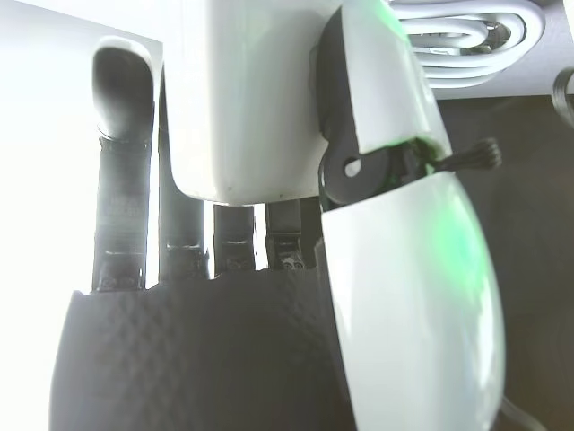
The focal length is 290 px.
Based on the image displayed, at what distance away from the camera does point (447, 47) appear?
0.190 m
